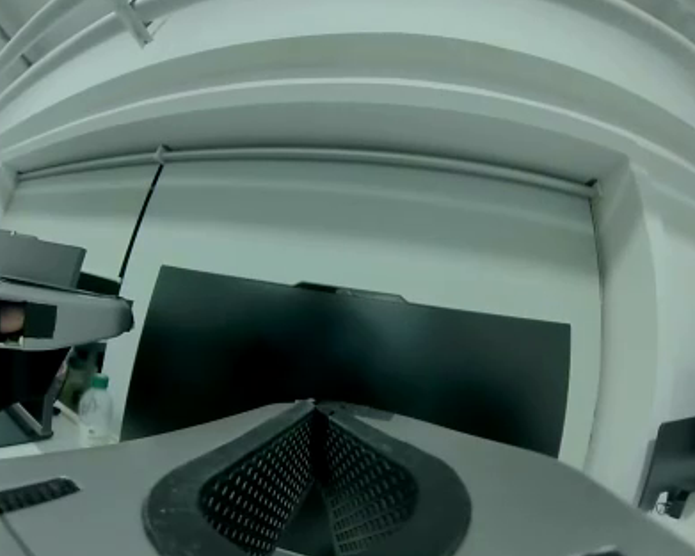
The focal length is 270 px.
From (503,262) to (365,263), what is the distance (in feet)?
1.408

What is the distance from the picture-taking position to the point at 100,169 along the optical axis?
0.974 meters

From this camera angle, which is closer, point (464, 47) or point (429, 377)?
point (429, 377)

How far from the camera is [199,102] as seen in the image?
2.440 ft

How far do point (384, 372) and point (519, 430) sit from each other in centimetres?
16.2

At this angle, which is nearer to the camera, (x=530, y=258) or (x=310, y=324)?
(x=310, y=324)

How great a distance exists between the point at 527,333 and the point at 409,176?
2.327 feet

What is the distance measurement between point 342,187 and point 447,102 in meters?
0.416

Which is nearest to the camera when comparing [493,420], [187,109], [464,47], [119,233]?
[493,420]

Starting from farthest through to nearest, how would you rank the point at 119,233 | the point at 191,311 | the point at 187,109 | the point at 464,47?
the point at 119,233, the point at 187,109, the point at 464,47, the point at 191,311

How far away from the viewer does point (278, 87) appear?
72.8cm

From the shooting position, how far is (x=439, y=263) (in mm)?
786

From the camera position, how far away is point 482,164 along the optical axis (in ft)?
2.715

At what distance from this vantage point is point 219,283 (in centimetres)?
30.8

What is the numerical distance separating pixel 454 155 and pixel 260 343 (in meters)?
0.878

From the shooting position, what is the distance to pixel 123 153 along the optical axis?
944mm

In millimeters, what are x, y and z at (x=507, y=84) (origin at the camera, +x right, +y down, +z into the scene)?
(551, -635, 720)

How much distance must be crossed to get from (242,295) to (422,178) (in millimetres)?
757

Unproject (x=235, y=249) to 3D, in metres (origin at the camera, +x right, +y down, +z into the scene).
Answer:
(-0.364, -0.092, 0.823)

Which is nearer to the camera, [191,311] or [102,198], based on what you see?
[191,311]

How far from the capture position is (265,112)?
0.752 m

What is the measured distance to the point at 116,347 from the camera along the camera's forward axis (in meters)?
0.750

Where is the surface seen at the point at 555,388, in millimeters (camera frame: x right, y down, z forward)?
(232, 122, 252)
